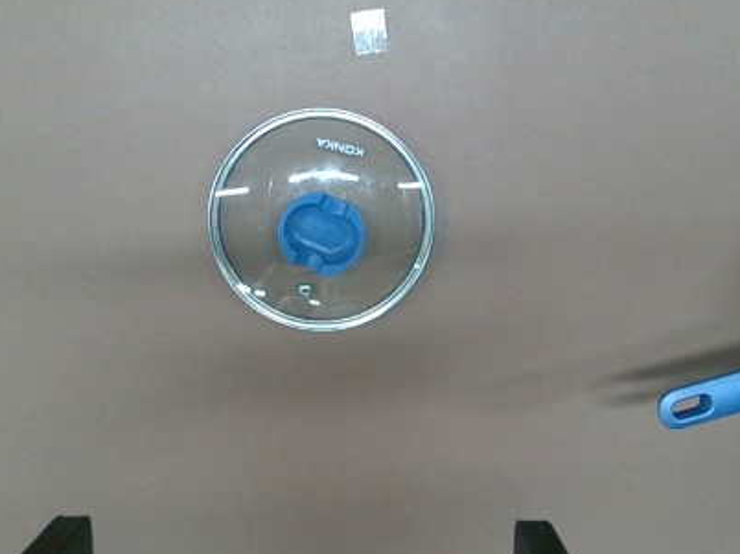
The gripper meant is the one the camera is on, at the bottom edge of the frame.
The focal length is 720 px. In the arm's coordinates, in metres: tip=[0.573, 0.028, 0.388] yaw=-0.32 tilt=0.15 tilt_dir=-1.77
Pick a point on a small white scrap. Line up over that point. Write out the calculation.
Small white scrap: at (369, 24)
Going straight down, the gripper lands at: (327, 236)
Gap right in the image ~ 0.035 m
Gap up in the image ~ 0.145 m
Image right, in the arm's axes = (cos(yaw), sin(yaw)) = (cos(-0.32), sin(-0.32)) = (0.949, -0.315)
Image up, in the arm's axes = (-sin(yaw), cos(yaw)) = (0.315, 0.949)
Move = gap right * image right + gap up * image up = 0.035 * (0.949, -0.315) + 0.145 * (0.315, 0.949) = (0.079, 0.127) m
Goal = tip + move = (0.573, 0.028) + (0.079, 0.127) = (0.652, 0.155) m
Distance to move = sqrt(0.079**2 + 0.127**2) = 0.150 m
Lined up before moving (within 0.02 m)? 0.150 >= 0.02, so no
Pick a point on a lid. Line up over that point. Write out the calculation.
Lid: at (319, 210)
Going straight down, the gripper lands at: (327, 236)
Gap right in the image ~ -0.005 m
Gap up in the image ~ 0.017 m
Image right, in the arm's axes = (cos(yaw), sin(yaw)) = (cos(-0.32), sin(-0.32)) = (0.949, -0.315)
Image up, in the arm's axes = (-sin(yaw), cos(yaw)) = (0.315, 0.949)
Move = gap right * image right + gap up * image up = -0.005 * (0.949, -0.315) + 0.017 * (0.315, 0.949) = (0.001, 0.018) m
Goal = tip + move = (0.573, 0.028) + (0.001, 0.018) = (0.574, 0.046) m
Distance to move = sqrt(0.001**2 + 0.018**2) = 0.018 m
Lined up before moving (within 0.02 m)? 0.018 < 0.02, so yes
